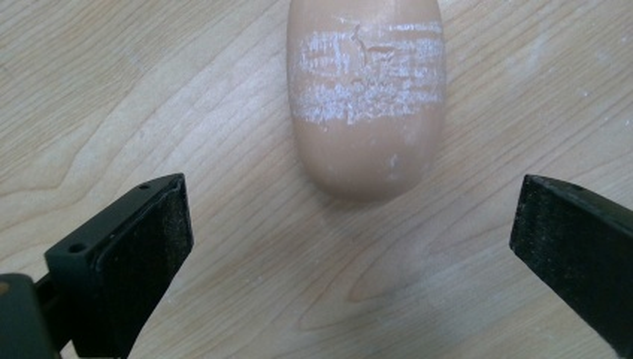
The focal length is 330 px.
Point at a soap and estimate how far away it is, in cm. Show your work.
Location: (366, 96)
Edges: (288, 99), (442, 99)
Apparent size = 442 - 288 = 154 px
Real size ≈ 5.5 cm
Depth = focal length × real size / apparent size = 330 × 5.5 / 154 = 11.8 cm
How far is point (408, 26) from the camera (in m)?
0.11
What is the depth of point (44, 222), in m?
0.15
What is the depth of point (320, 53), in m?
0.11
